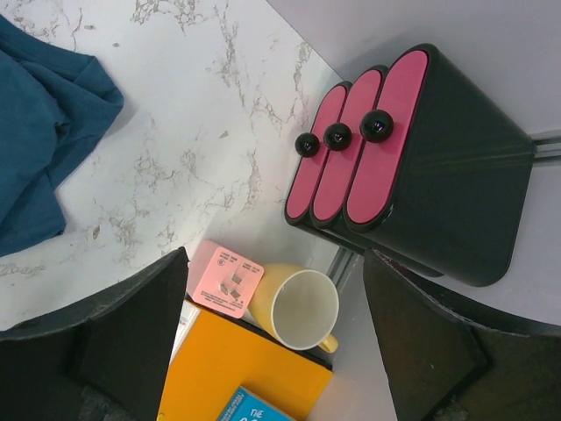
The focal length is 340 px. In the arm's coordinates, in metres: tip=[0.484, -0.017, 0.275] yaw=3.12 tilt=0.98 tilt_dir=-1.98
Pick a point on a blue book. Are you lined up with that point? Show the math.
Blue book: at (244, 407)
Going straight down, the gripper lands at: (160, 234)
Offset right in the image ≈ 0.084 m
Offset up in the image ≈ -0.198 m
Image right, in the arm's axes = (cos(yaw), sin(yaw)) = (cos(3.12), sin(3.12)) = (-1.000, 0.022)
Image up, in the arm's axes = (-sin(yaw), cos(yaw)) = (-0.022, -1.000)
Move = offset right × image right + offset up × image up = 0.084 × (-1.000, 0.022) + (-0.198) × (-0.022, -1.000) = (-0.080, 0.200) m
Target = tip + move = (0.484, -0.017) + (-0.080, 0.200) = (0.404, 0.183) m
Distance to move = √((-0.080)² + 0.200²) = 0.215 m
Lined up (within 0.02 m)? 0.215 ≥ 0.02, so no
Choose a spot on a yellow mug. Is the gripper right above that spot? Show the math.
Yellow mug: at (294, 302)
Going straight down, the gripper lands at: (160, 234)
Offset right in the image ≈ 0.136 m
Offset up in the image ≈ -0.079 m
Image right, in the arm's axes = (cos(yaw), sin(yaw)) = (cos(3.12), sin(3.12)) = (-1.000, 0.022)
Image up, in the arm's axes = (-sin(yaw), cos(yaw)) = (-0.022, -1.000)
Move = offset right × image right + offset up × image up = 0.136 × (-1.000, 0.022) + (-0.079) × (-0.022, -1.000) = (-0.134, 0.082) m
Target = tip + move = (0.484, -0.017) + (-0.134, 0.082) = (0.350, 0.065) m
Distance to move = √((-0.134)² + 0.082²) = 0.157 m
Lined up (within 0.02 m)? 0.157 ≥ 0.02, so no
